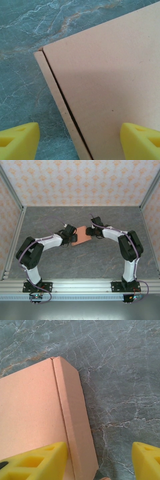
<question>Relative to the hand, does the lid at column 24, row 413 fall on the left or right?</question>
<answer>left</answer>
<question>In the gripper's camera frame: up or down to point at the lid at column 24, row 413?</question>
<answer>up</answer>
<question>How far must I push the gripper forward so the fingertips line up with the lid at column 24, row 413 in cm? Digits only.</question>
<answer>2.1</answer>
